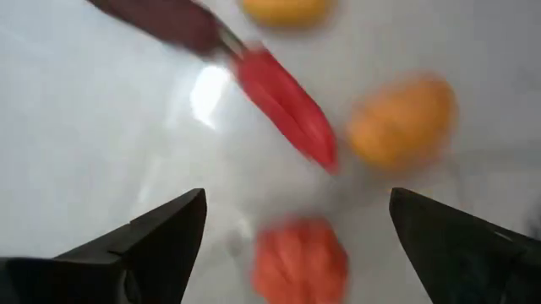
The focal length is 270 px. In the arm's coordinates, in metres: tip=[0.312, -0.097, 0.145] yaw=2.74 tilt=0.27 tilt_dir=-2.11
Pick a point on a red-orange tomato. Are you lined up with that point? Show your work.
Red-orange tomato: at (301, 262)
Where the gripper would land: (278, 160)
Offset right in the image ≈ 0.016 m
Offset up in the image ≈ -0.076 m
Image right, in the arm's axes = (cos(yaw), sin(yaw)) = (cos(2.74), sin(2.74)) = (-0.920, 0.391)
Image up, in the arm's axes = (-sin(yaw), cos(yaw)) = (-0.391, -0.920)
Move = offset right · image right + offset up · image up = 0.016 · (-0.920, 0.391) + (-0.076) · (-0.391, -0.920) = (0.015, 0.076) m
New position = tip + move = (0.312, -0.097) + (0.015, 0.076) = (0.327, -0.021) m
Length of the move = √(0.015² + 0.076²) = 0.077 m
Lined up (within 0.02 m)? 0.077 ≥ 0.02, so no
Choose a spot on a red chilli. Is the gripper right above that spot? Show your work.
Red chilli: at (283, 106)
Where the gripper would land: (278, 160)
Offset right in the image ≈ 0.003 m
Offset up in the image ≈ 0.050 m
Image right, in the arm's axes = (cos(yaw), sin(yaw)) = (cos(2.74), sin(2.74)) = (-0.920, 0.391)
Image up, in the arm's axes = (-sin(yaw), cos(yaw)) = (-0.391, -0.920)
Move = offset right · image right + offset up · image up = 0.003 · (-0.920, 0.391) + 0.050 · (-0.391, -0.920) = (-0.022, -0.045) m
New position = tip + move = (0.312, -0.097) + (-0.022, -0.045) = (0.290, -0.142) m
Length of the move = √((-0.022)² + (-0.045)²) = 0.050 m
Lined up (within 0.02 m)? 0.050 ≥ 0.02, so no
